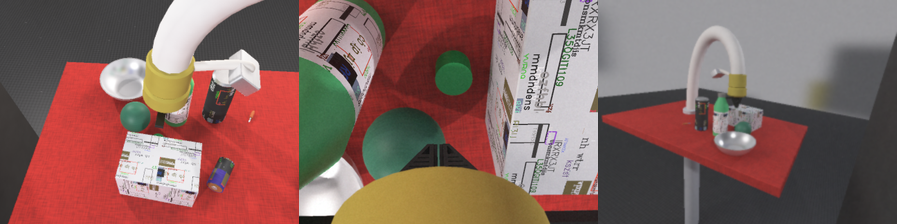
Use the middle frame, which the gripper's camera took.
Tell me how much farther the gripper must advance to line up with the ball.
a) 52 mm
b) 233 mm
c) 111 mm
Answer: a
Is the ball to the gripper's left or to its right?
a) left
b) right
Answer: a
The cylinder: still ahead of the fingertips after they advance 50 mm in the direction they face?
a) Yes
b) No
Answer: a
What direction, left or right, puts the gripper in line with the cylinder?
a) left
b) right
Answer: b
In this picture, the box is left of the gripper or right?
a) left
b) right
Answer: b
